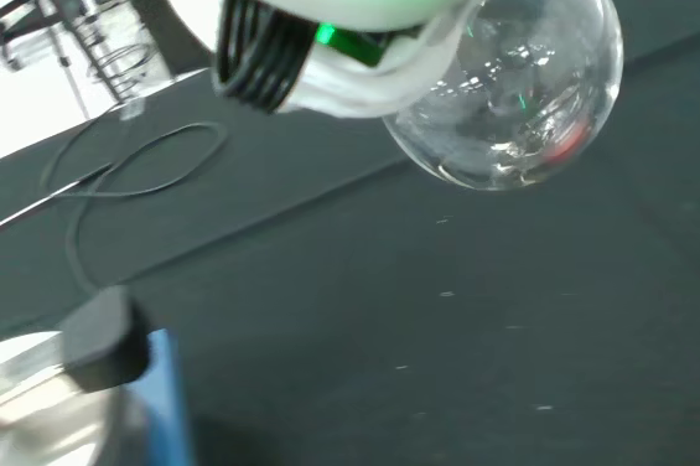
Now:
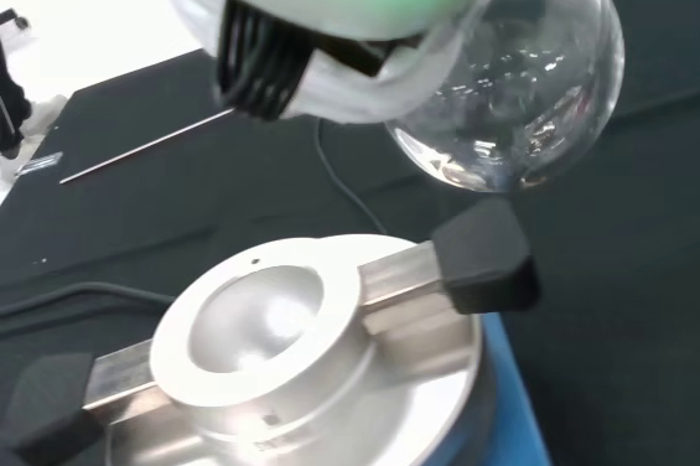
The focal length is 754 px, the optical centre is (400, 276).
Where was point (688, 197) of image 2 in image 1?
[373, 254]
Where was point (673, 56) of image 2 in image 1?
[375, 131]
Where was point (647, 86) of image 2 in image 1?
[352, 160]
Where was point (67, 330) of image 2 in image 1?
out of view
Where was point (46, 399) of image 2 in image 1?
out of view
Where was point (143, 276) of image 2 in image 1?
out of view
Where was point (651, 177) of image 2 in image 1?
[346, 241]
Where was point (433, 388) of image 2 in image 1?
out of view
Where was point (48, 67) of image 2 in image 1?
out of view
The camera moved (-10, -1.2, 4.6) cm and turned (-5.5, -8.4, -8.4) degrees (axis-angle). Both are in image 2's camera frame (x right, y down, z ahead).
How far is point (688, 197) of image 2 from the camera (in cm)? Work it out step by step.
Match in image 1: (373, 254)
Lens distortion: small
Corrected for the turn = (373, 254) rotated by (5.5, 8.4, 8.4) degrees = (493, 185)
Disparity in x = 493 - 688 = -195 px
Pixels from centre = 493 - 400 = 93 px
Depth = (focal length * move right - pixels from centre * move ahead) / disparity = (754 * (-10) - 93 * 4.6) / (-195) = (-7540 - 427.8) / (-195) = -7967.8 / (-195) = 40.9 cm
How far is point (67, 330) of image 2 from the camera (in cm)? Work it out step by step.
Match in image 1: out of view, so can't triangulate
Depth by eye ≈ 50.8 cm
